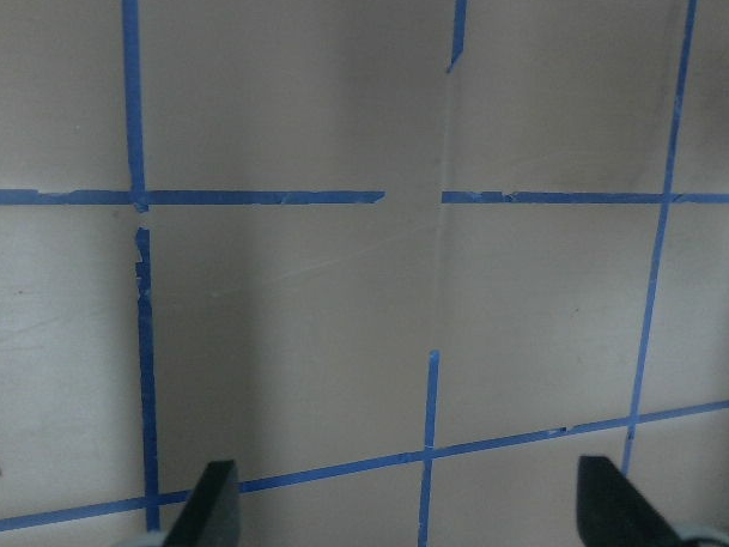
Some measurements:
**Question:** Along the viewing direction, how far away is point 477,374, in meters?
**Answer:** 0.523

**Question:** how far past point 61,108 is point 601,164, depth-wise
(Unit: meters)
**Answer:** 0.157

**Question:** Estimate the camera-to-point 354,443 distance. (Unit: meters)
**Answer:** 0.494

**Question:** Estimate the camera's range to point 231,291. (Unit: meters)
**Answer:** 0.429

